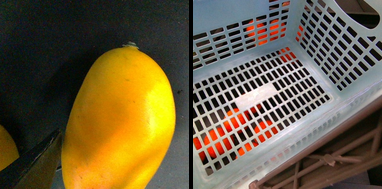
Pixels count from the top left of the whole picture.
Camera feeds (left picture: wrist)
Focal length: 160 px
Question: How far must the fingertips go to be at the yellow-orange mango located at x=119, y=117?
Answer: Estimated at 28 millimeters.

